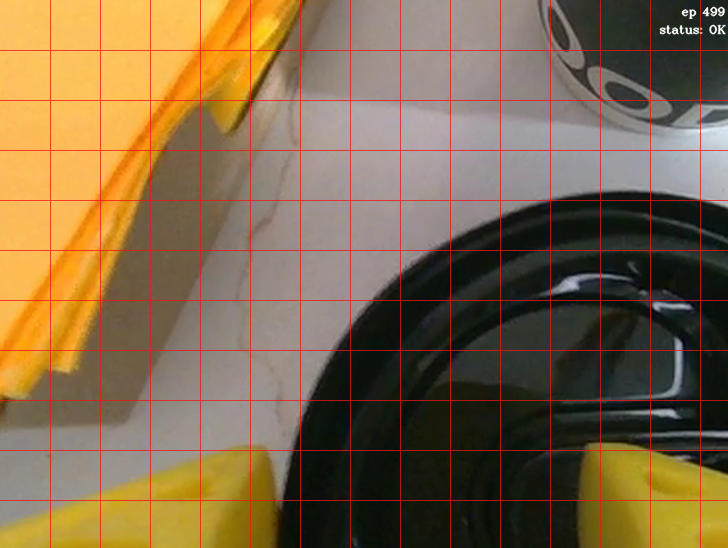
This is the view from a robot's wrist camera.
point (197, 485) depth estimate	3.4 inches
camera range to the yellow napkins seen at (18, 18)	5.4 inches
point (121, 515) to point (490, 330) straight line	2.0 inches
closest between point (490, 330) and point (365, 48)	point (490, 330)
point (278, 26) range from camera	6.1 inches
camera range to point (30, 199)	5.0 inches
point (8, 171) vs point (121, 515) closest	point (121, 515)
